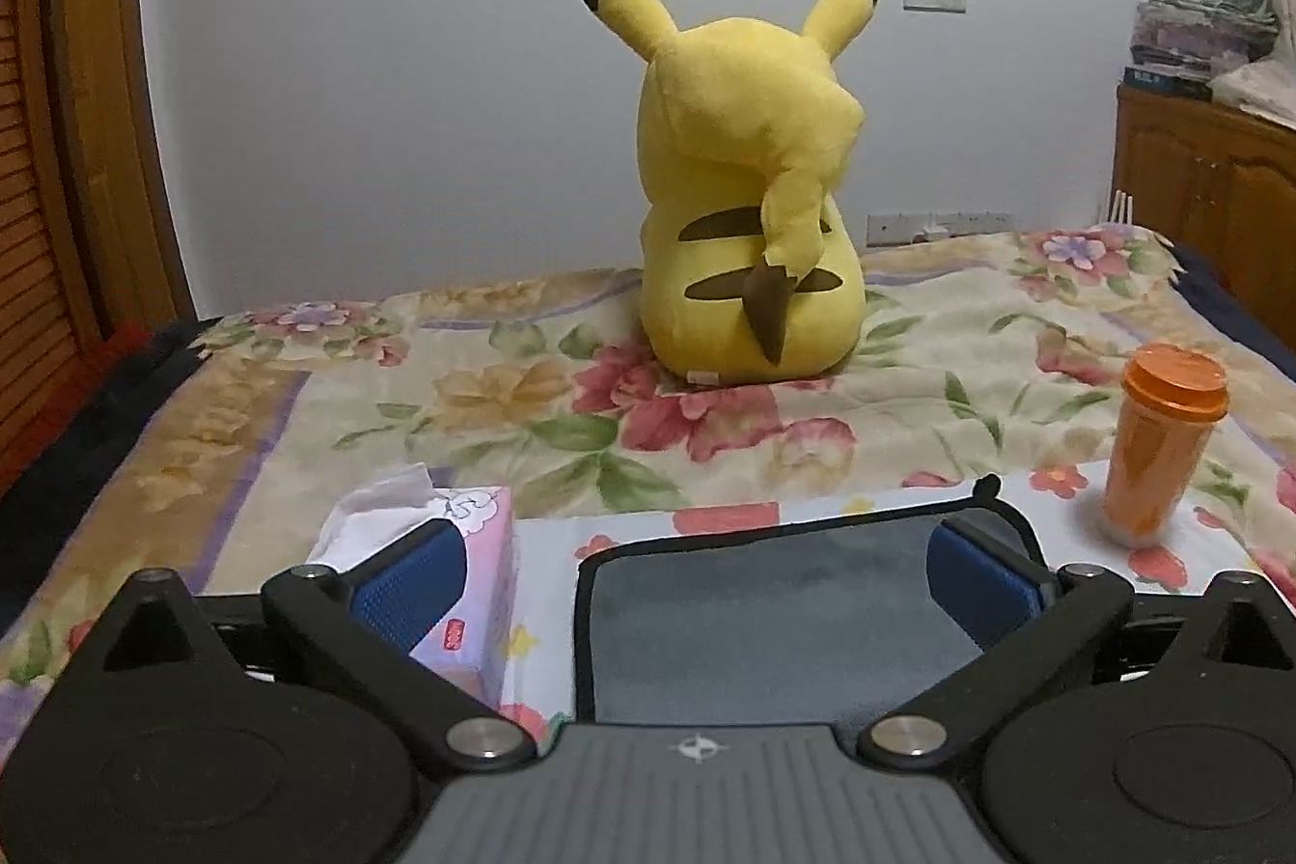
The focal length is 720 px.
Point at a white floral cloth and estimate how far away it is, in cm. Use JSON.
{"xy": [559, 542], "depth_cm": 49.4}
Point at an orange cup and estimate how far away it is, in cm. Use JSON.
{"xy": [1162, 439], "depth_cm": 41.1}
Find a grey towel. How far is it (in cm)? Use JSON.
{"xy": [762, 607], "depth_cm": 42.0}
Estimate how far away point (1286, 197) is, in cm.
114.4
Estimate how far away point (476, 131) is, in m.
1.571
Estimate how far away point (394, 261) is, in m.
1.676
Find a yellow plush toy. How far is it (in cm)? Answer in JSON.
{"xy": [752, 194], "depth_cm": 67.6}
